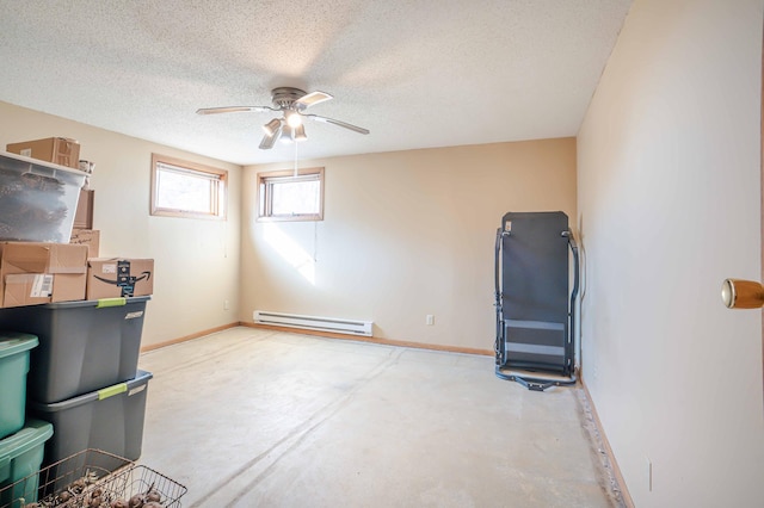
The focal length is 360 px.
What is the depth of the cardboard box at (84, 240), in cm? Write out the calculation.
Endpoints: (70, 242), (99, 242)
True size ≈ 20.4 cm
Size in the image = 99 - 70 = 29 px
Distance from the camera = focal length · true size / size in the image = 360 · 20.4 / 29 = 253.2 cm
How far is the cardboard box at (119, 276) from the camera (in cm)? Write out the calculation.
Endpoints: (87, 279), (153, 279)
True size ≈ 35.2 cm
Size in the image = 153 - 87 = 66 px
Distance from the camera = focal length · true size / size in the image = 360 · 35.2 / 66 = 192.0 cm
